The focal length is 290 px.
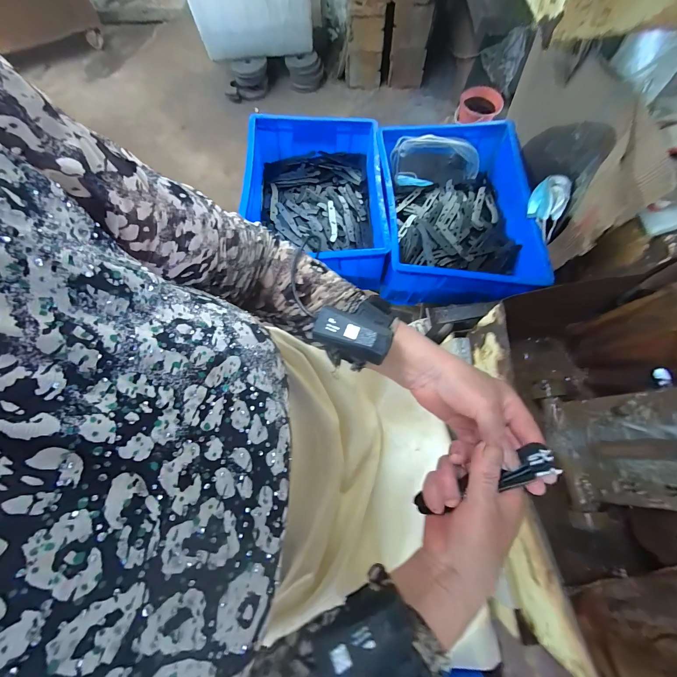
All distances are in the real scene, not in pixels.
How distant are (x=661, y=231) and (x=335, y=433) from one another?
0.553 metres

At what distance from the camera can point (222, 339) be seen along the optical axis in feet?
0.596

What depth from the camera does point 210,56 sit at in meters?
1.751

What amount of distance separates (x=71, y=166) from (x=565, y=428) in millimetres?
673

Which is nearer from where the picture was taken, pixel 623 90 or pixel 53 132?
pixel 53 132

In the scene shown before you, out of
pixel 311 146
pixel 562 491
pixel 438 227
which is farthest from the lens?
pixel 311 146

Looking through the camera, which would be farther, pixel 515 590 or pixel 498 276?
pixel 498 276

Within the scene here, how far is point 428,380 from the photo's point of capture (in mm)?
279

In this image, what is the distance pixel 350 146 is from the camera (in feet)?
2.475

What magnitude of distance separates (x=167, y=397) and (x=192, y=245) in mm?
114

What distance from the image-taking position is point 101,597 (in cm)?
12.0

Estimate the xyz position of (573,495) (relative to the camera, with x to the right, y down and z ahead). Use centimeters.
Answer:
(38.3, 25.6, 47.4)

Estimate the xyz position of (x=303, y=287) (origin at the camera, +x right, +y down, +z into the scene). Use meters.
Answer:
(-0.035, -0.051, 0.287)

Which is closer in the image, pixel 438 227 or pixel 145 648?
pixel 145 648

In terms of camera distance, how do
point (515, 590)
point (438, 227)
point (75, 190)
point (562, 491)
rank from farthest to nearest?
point (438, 227)
point (562, 491)
point (515, 590)
point (75, 190)

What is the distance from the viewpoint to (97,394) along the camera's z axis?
139mm

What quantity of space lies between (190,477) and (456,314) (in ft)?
1.839

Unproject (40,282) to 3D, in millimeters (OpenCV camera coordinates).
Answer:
(-130, -25, 127)

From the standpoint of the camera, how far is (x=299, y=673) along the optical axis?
211mm

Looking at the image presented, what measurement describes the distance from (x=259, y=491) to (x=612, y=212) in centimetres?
57.2

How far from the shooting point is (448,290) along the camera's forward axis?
1.969 feet

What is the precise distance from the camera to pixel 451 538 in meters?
0.242

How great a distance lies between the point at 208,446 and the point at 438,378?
0.202 meters
